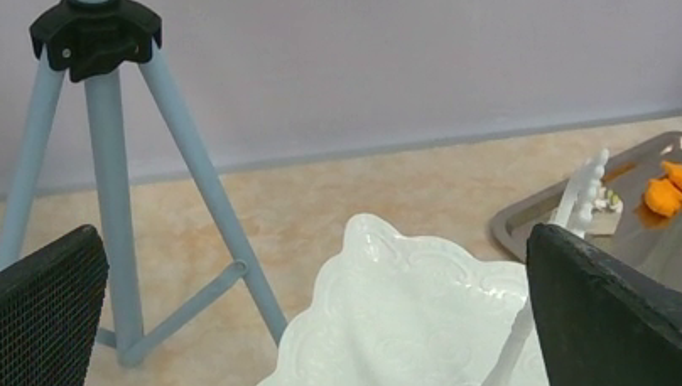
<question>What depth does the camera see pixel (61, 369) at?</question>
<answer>12.3 cm</answer>
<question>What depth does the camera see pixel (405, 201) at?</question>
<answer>74.1 cm</answer>
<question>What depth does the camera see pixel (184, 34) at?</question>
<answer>66.7 cm</answer>
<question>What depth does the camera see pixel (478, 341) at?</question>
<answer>28.2 cm</answer>
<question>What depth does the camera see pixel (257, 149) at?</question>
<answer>77.9 cm</answer>
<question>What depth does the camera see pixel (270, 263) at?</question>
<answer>65.6 cm</answer>
